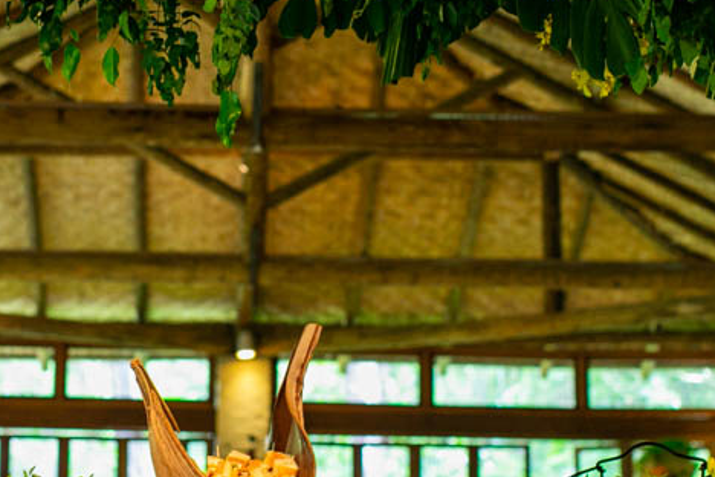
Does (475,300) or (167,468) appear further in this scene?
(475,300)

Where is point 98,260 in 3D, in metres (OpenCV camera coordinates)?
(-2.00, 0.17, 13.90)

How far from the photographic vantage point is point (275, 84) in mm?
14331

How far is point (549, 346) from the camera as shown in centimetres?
1733

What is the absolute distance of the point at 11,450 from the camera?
16.8 meters

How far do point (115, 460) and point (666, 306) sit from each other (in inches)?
215

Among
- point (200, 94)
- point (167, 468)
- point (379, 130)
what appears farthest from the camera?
point (200, 94)

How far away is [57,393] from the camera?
664 inches

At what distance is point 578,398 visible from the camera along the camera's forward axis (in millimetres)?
17348

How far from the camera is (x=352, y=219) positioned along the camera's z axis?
15.7 meters

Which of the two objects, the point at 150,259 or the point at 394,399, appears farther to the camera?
the point at 394,399

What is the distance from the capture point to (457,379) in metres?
17.3

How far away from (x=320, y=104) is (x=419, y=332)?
258cm

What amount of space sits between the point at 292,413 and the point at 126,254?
32.1 feet

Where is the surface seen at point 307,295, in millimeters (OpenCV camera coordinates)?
(-461, 530, 16807)

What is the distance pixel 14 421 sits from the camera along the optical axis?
16739mm

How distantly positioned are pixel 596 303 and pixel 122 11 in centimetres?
1359

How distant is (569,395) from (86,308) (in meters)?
4.64

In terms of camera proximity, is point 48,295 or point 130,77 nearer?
point 130,77

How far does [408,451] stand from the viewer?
1723 centimetres

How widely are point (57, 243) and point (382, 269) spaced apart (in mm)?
3325

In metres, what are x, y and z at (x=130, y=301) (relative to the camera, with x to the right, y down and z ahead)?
(-2.11, 0.59, 16.76)

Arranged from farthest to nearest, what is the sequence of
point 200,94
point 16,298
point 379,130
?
point 16,298
point 200,94
point 379,130
